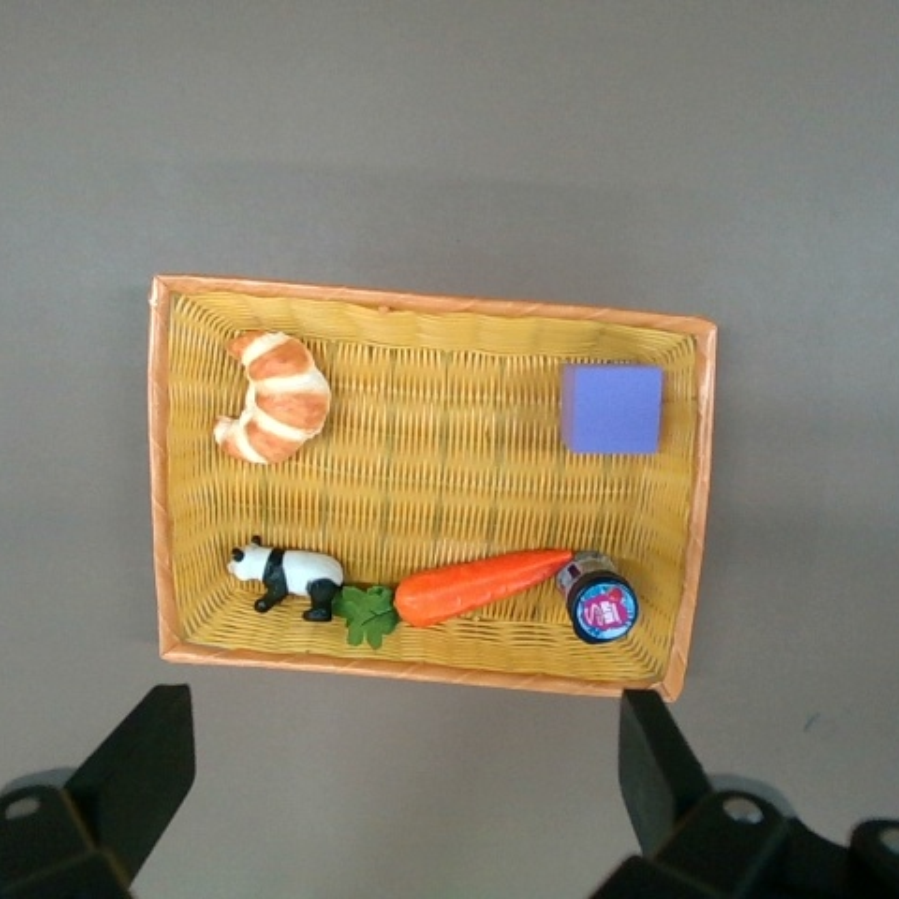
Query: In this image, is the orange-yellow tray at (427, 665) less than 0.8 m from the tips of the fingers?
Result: Yes
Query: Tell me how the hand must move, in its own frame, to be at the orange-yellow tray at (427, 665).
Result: 0.008 m to the left / 0.127 m down / 0.370 m forward
